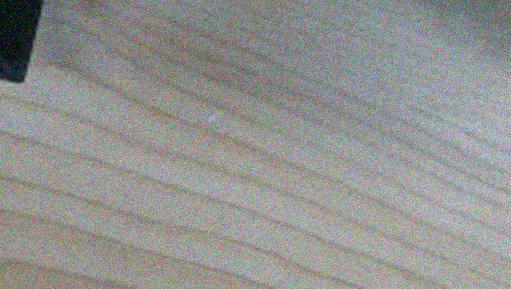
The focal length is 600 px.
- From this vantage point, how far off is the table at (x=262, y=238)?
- 137 millimeters
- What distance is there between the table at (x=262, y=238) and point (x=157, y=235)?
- 23 millimeters
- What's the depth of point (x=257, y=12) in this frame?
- 108 millimeters
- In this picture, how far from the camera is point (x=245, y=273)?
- 144 millimeters
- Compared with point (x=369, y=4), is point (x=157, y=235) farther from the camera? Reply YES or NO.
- YES
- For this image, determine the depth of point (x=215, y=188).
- 131 millimeters
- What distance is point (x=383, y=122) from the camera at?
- 117 millimeters
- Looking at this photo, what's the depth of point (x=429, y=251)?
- 134 millimeters
